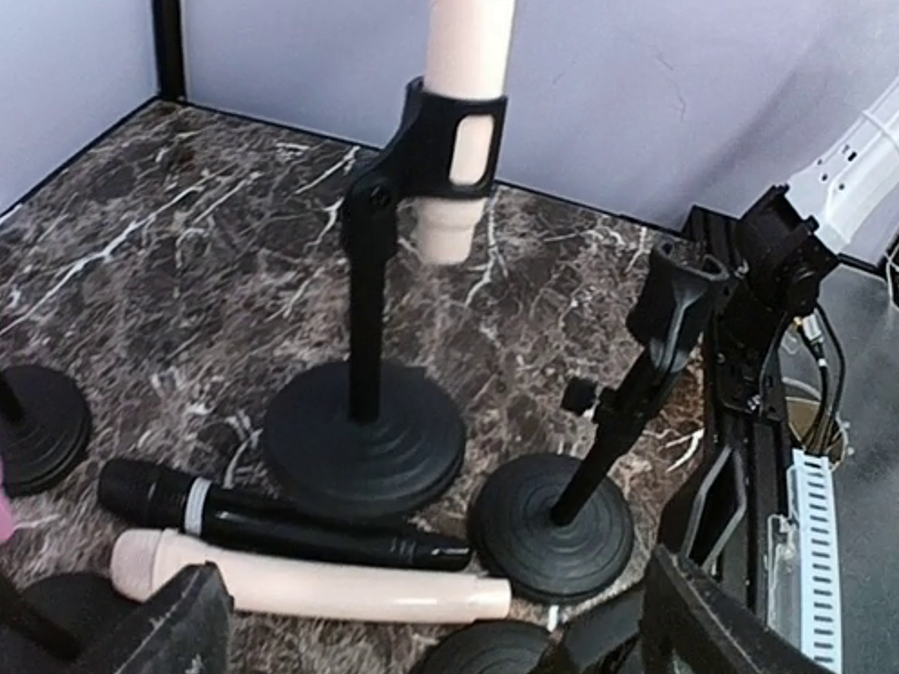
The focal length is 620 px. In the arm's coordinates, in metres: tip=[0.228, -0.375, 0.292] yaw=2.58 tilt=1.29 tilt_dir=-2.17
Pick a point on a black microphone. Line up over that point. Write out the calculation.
Black microphone: pixel (153, 495)
Where the gripper would land: below the picture
Gap right in the picture ≈ -0.139 m
Gap up in the picture ≈ 0.130 m
Picture right, in the arm's axes = (cos(yaw), sin(yaw)) = (cos(2.58), sin(2.58)) = (-0.846, 0.533)
Picture up, in the arm's axes = (-sin(yaw), cos(yaw)) = (-0.533, -0.846)
Move = gap right * picture right + gap up * picture up = -0.139 * (-0.846, 0.533) + 0.130 * (-0.533, -0.846) = (0.048, -0.184) m
Goal = tip + move = (0.228, -0.375) + (0.048, -0.184) = (0.276, -0.559) m
Distance to move = sqrt(0.048^2 + (-0.184)^2) = 0.190 m
Lined up before moving (within 0.02 m)? 0.190 >= 0.02, so no
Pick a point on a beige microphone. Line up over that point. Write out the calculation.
Beige microphone: pixel (301, 589)
Where the gripper would land: below the picture
Gap right in the picture ≈ -0.044 m
Gap up in the picture ≈ 0.086 m
Picture right, in the arm's axes = (cos(yaw), sin(yaw)) = (cos(2.58), sin(2.58)) = (-0.846, 0.533)
Picture up, in the arm's axes = (-sin(yaw), cos(yaw)) = (-0.533, -0.846)
Move = gap right * picture right + gap up * picture up = -0.044 * (-0.846, 0.533) + 0.086 * (-0.533, -0.846) = (-0.009, -0.096) m
Goal = tip + move = (0.228, -0.375) + (-0.009, -0.096) = (0.219, -0.471) m
Distance to move = sqrt((-0.009)^2 + (-0.096)^2) = 0.096 m
Lined up before moving (within 0.02 m)? 0.096 >= 0.02, so no
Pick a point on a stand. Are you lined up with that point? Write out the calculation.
Stand: pixel (551, 526)
Where the gripper would land: below the picture
Gap right in the picture ≈ 0.109 m
Gap up in the picture ≈ 0.139 m
Picture right, in the arm's axes = (cos(yaw), sin(yaw)) = (cos(2.58), sin(2.58)) = (-0.846, 0.533)
Picture up, in the arm's axes = (-sin(yaw), cos(yaw)) = (-0.533, -0.846)
Move = gap right * picture right + gap up * picture up = 0.109 * (-0.846, 0.533) + 0.139 * (-0.533, -0.846) = (-0.166, -0.059) m
Goal = tip + move = (0.228, -0.375) + (-0.166, -0.059) = (0.062, -0.434) m
Distance to move = sqrt((-0.166)^2 + (-0.059)^2) = 0.176 m
Lined up (within 0.02 m)? 0.176 >= 0.02, so no
